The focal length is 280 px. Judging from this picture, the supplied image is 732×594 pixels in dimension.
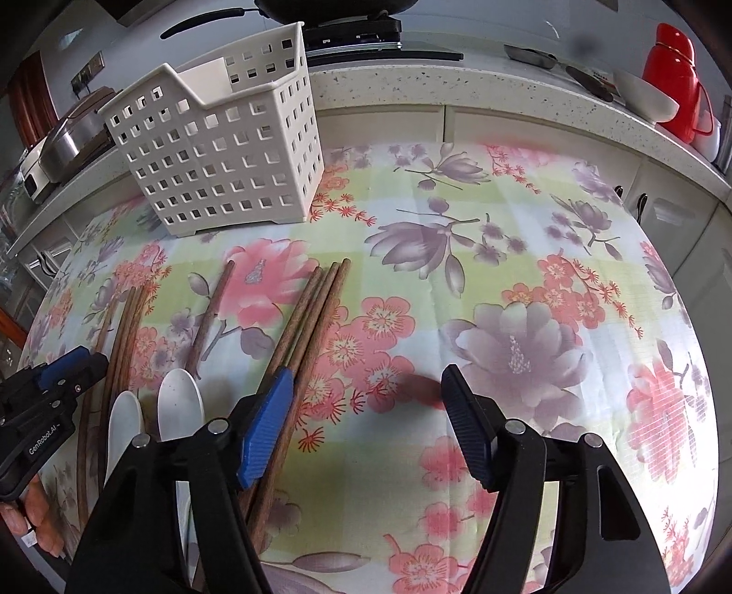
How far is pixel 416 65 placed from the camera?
0.173 m

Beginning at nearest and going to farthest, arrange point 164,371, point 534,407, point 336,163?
point 534,407
point 164,371
point 336,163

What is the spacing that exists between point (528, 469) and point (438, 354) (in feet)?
0.279

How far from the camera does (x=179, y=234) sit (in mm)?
212

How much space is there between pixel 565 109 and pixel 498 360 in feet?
0.829

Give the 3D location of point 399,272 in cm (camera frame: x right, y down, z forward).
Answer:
(1.9, -1.8, 16.7)

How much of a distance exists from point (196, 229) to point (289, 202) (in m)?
0.096

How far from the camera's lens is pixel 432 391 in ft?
0.409

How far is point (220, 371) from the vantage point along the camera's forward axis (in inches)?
5.43

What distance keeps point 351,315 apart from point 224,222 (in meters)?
0.138

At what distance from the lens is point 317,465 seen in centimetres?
10.9

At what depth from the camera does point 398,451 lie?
11.0cm

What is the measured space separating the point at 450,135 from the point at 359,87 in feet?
0.352

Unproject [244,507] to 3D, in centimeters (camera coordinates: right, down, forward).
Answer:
(-5.6, 9.3, 9.3)

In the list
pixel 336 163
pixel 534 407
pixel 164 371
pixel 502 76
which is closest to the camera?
pixel 534 407

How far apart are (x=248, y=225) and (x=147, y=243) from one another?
0.133 m

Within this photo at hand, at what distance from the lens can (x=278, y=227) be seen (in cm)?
20.3

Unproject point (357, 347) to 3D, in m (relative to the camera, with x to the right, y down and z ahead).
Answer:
(-0.005, 0.023, 0.141)

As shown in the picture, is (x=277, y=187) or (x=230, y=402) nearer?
(x=230, y=402)

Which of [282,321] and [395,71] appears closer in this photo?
[282,321]

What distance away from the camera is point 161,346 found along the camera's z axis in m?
0.150

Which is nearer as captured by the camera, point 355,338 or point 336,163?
point 355,338

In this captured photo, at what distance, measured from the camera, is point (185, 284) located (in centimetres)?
18.0
